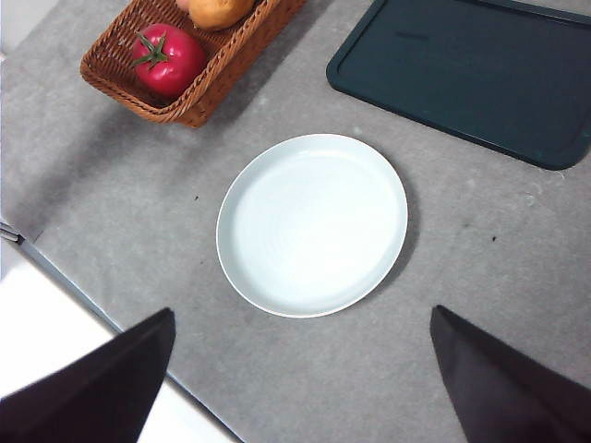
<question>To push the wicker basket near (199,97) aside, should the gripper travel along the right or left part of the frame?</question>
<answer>left</answer>
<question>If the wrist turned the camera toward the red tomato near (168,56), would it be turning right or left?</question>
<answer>left</answer>
